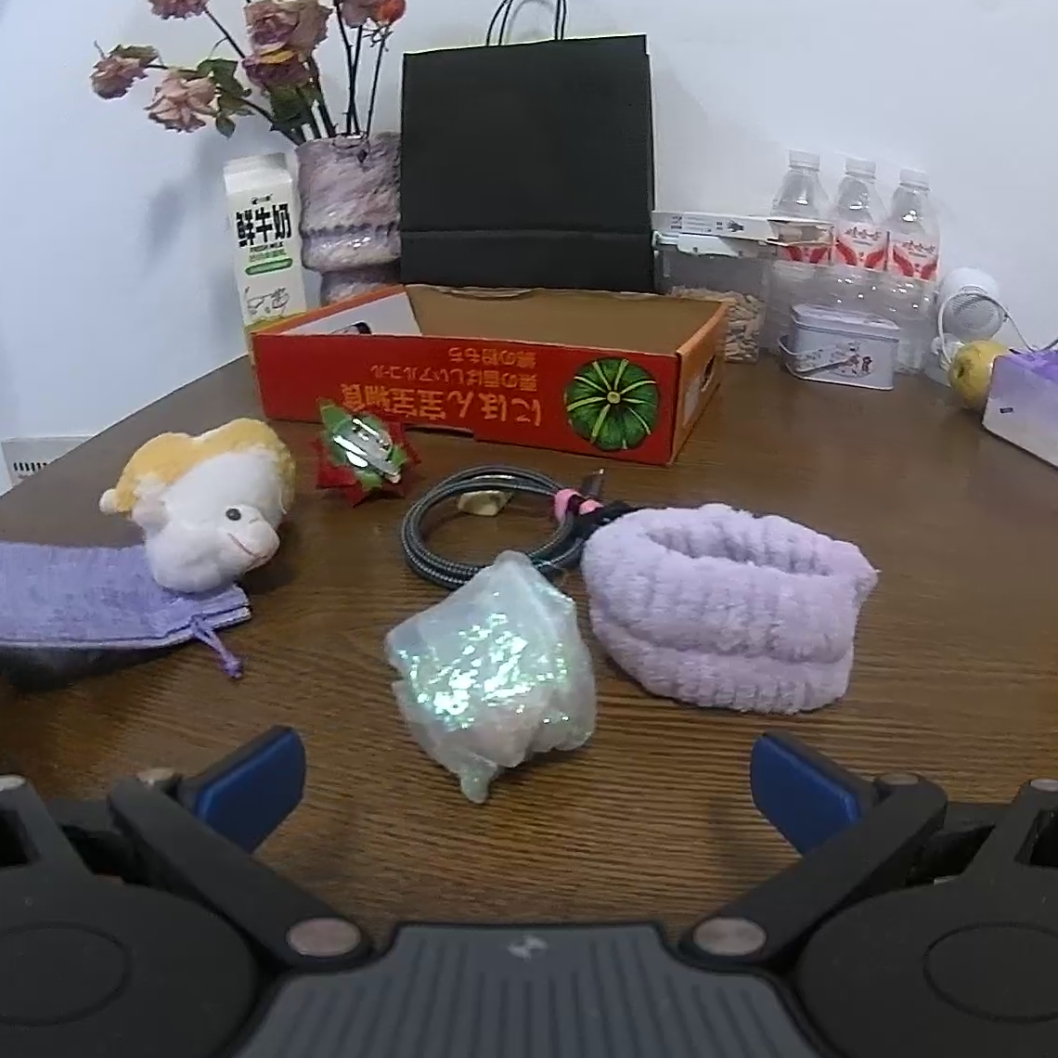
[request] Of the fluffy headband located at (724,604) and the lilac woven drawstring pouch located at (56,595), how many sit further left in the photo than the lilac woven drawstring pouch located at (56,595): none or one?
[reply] none
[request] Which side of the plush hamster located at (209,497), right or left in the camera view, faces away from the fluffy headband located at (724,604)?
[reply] left
